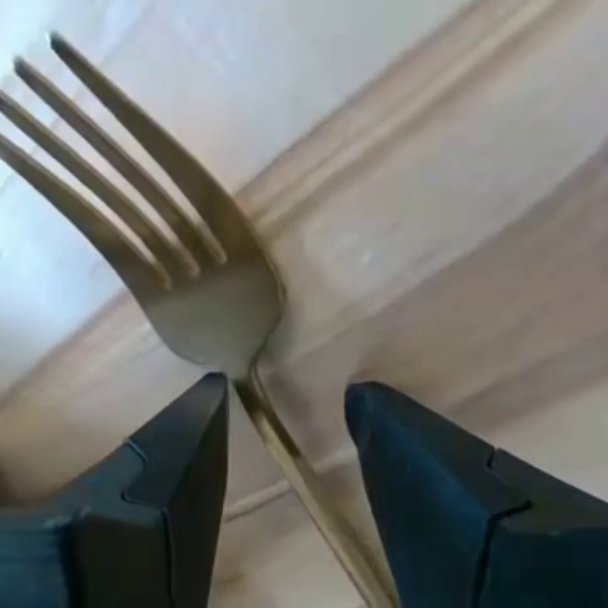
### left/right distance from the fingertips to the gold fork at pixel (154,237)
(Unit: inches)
left: 1.2

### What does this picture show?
A wrist camera view of a gold-coloured fork on a light wood-look surface, with an open dark gripper around its handle.

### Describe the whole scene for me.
A gold-toned metal fork with four tines lies diagonally across a pale surface with a wood-grain look, its tines toward the upper left. Two dark gripper fingers come in from the bottom corners, open on either side of the fork's handle.

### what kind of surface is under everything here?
A light surface with a brownish wood-grain pattern.

